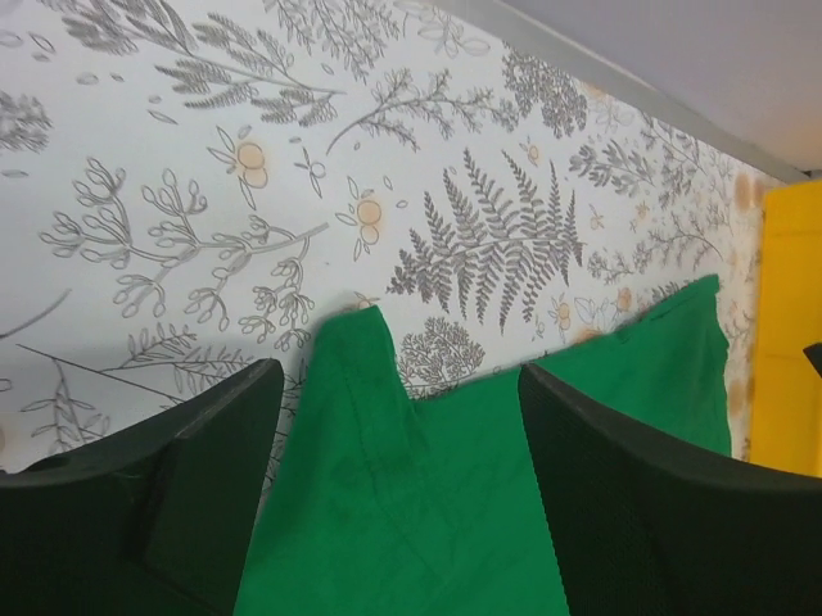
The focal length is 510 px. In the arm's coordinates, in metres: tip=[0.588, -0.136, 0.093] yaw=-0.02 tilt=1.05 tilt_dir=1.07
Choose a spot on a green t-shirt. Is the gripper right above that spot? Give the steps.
Green t-shirt: at (403, 510)
Spot straight below the gripper: (283, 356)
Error right in the image ~ 0.061 m
Error up in the image ~ -0.077 m
Image right, in the arm's axes = (cos(yaw), sin(yaw)) = (cos(-0.02), sin(-0.02)) = (1.000, -0.020)
Image up, in the arm's axes = (-sin(yaw), cos(yaw)) = (0.020, 1.000)
Move = error right * image right + error up * image up = 0.061 * (1.000, -0.020) + (-0.077) * (0.020, 1.000) = (0.059, -0.078) m
Goal = tip + move = (0.588, -0.136) + (0.059, -0.078) = (0.647, -0.214) m
Distance to move = sqrt(0.059**2 + (-0.078)**2) = 0.098 m
Lined up (within 0.02 m)? 0.098 >= 0.02, so no
